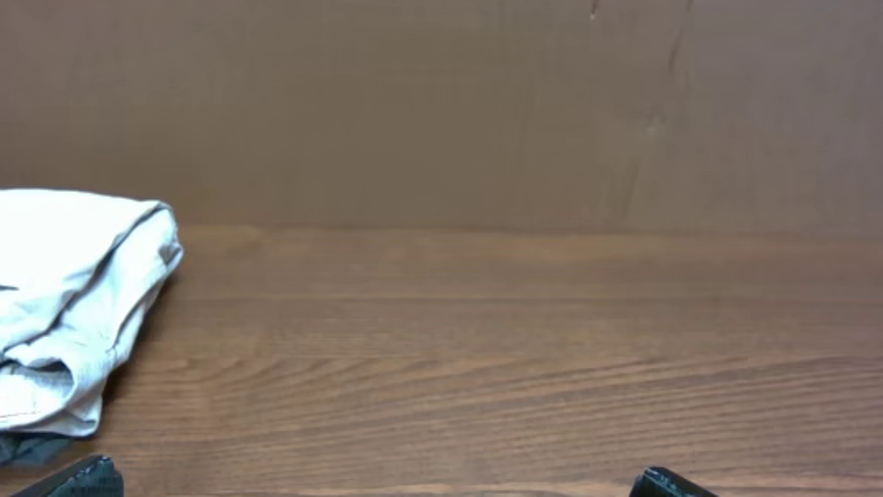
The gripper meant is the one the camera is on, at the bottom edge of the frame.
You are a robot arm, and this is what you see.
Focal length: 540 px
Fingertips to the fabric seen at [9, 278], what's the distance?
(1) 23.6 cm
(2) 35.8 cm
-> (2) 35.8 cm
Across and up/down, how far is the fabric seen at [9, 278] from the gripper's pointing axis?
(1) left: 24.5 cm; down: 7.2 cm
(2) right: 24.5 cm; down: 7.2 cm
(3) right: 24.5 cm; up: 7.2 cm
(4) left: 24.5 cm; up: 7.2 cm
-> (1) left: 24.5 cm; down: 7.2 cm
